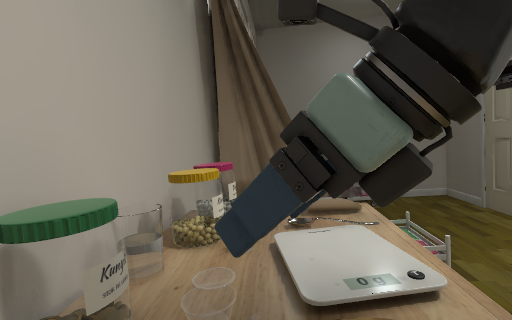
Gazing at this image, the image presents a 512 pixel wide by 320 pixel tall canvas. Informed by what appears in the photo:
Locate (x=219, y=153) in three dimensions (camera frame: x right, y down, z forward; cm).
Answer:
(-15.7, -2.8, 116.3)

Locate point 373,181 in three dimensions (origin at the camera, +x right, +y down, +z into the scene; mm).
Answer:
(71, 13, 163)

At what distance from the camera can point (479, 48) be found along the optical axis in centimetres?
11.7

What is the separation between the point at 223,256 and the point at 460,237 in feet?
8.98

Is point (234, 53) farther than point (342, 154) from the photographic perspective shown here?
Yes

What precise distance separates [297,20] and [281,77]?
4024 mm

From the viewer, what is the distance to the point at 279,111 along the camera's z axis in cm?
110.9

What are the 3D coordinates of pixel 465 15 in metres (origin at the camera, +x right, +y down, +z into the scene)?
(0.092, -0.063, 0.118)

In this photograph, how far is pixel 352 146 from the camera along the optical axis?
13.6 centimetres

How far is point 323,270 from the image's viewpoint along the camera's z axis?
1.138 feet

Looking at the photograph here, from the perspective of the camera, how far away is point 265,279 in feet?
1.22

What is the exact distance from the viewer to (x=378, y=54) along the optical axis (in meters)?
0.15

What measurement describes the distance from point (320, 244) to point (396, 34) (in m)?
0.36

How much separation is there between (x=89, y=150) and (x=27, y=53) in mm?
149

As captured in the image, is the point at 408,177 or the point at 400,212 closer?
the point at 408,177

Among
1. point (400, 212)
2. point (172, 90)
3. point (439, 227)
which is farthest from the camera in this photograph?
point (400, 212)

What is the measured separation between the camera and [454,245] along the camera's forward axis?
2.24 m

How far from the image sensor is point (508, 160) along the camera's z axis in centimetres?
281.4

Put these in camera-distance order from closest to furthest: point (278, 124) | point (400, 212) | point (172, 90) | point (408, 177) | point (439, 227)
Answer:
1. point (408, 177)
2. point (172, 90)
3. point (278, 124)
4. point (439, 227)
5. point (400, 212)

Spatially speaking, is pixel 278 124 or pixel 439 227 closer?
pixel 278 124

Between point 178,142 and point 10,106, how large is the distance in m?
0.48

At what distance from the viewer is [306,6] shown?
0.534 ft

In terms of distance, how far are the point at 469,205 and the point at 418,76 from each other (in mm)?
4112
